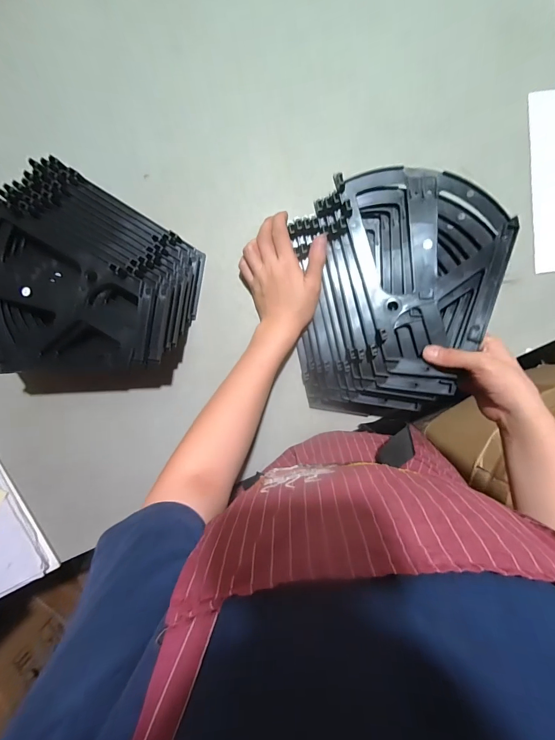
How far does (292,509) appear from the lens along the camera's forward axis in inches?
9.03

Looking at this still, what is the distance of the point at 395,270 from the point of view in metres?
0.438

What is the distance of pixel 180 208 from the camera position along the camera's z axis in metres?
0.498

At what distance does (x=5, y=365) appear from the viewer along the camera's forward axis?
0.420 metres

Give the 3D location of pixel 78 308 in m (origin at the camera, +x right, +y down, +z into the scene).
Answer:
(-0.246, -0.074, 0.416)

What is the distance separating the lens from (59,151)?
48.1 centimetres

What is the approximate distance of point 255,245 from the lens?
455 mm

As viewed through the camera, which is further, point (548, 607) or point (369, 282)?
point (369, 282)

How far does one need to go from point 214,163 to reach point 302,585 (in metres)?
0.541

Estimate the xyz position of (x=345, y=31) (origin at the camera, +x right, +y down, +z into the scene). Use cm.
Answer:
(9.3, -45.9, 48.7)

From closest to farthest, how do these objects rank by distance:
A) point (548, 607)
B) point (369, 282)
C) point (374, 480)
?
point (548, 607) < point (374, 480) < point (369, 282)

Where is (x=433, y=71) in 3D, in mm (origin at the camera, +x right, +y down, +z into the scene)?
(216, -409, 487)

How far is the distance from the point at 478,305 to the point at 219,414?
1.120ft

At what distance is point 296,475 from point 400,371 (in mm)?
203

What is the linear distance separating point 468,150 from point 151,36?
465 millimetres

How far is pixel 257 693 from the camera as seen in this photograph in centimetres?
13.9

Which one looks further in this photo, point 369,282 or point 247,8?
point 247,8

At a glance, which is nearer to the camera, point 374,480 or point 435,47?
point 374,480

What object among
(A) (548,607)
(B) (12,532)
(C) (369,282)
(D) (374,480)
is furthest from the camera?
(B) (12,532)

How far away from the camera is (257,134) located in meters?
0.498

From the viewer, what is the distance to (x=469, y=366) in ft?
1.233

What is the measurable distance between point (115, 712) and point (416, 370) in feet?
1.313

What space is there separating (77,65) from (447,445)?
0.848 meters
